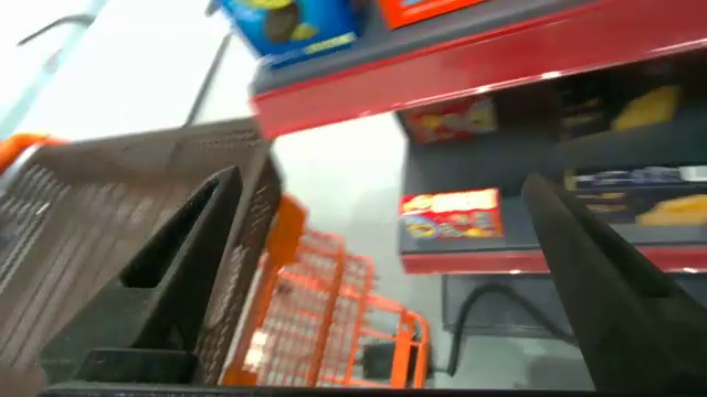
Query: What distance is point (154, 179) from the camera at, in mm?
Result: 566 millimeters
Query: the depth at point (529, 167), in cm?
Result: 63.5 centimeters
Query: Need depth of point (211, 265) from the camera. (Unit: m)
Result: 0.105 meters
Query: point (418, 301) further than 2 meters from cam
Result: no
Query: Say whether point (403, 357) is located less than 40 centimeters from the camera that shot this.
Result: no
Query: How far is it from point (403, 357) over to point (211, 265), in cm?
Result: 93.3 centimeters
